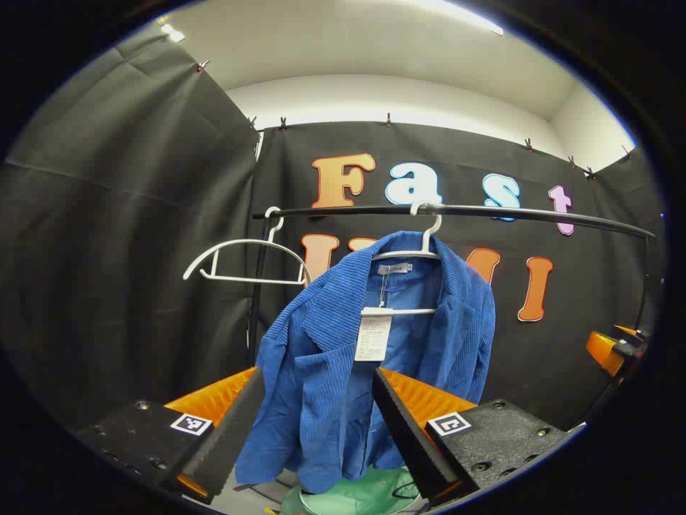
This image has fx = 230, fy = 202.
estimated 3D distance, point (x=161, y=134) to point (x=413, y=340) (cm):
85.5
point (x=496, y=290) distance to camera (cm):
77.4
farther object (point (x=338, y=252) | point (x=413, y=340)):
point (x=338, y=252)
